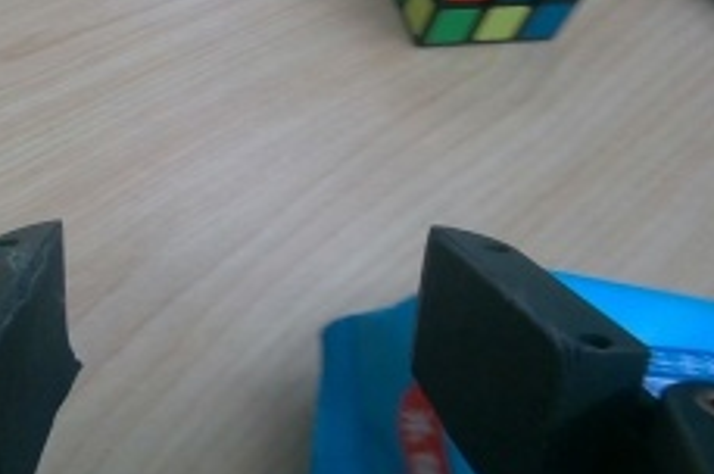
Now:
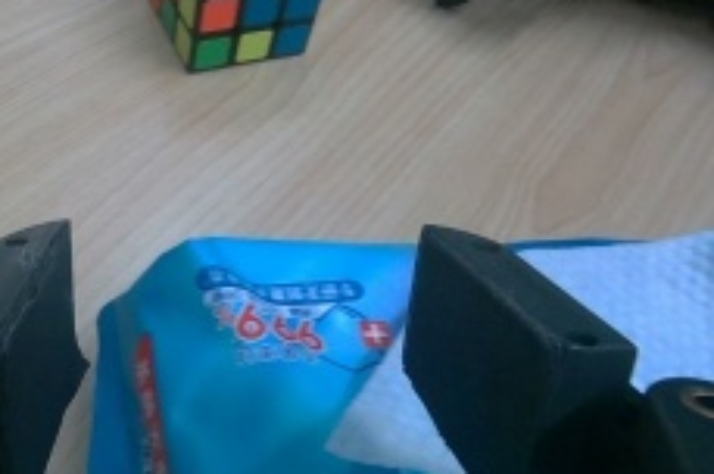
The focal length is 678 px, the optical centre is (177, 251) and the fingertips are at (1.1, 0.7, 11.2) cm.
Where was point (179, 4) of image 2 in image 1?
out of view
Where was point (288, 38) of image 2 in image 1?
[542, 19]
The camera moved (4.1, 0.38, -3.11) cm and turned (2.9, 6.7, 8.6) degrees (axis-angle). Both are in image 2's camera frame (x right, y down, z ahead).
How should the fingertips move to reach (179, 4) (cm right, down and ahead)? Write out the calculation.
Same point in image 1: out of view, so can't triangulate
Depth ≈ 27.5 cm
Right of the camera = (x - centre x) × depth / focal length = (179 - 177) × 27.5 / 678 = 0.1 cm
Down from the camera = (y - centre y) × depth / focal length = (4 - 251) × 27.5 / 678 = -10.0 cm
Offset = (right, down, depth) - fingertips = (0.1, -10.0, 27.5) - (1.1, 0.7, 11.2) = (-1.0, -10.7, 16.3) cm
Between the fingers? no
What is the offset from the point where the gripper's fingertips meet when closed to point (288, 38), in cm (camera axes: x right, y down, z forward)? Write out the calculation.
Same point in image 1: (542, 19)
Lens distortion: small
With the camera's turn undone = (542, 19) rotated by (-2.9, -6.7, -8.6) degrees = (408, 25)
Disparity in x = 408 - 288 = 120 px
Pixels from centre = 408 - 177 = 231 px
Depth = (focal length × move right - pixels from centre × move ahead) / disparity = (678 × 4.1 - 231 × (-3.11)) / 120 = (2779.8 - (-718.41)) / 120 = 3498.21 / 120 = 29.2 cm
Right of the camera = (x - centre x) × depth / focal length = (288 - 177) × 29.2 / 678 = 4.8 cm
Down from the camera = (y - centre y) × depth / focal length = (38 - 251) × 29.2 / 678 = -9.2 cm
Offset = (right, down, depth) - fingertips = (4.8, -9.2, 29.2) - (1.1, 0.7, 11.2) = (3.7, -9.9, 18.0) cm
Between the fingers? no
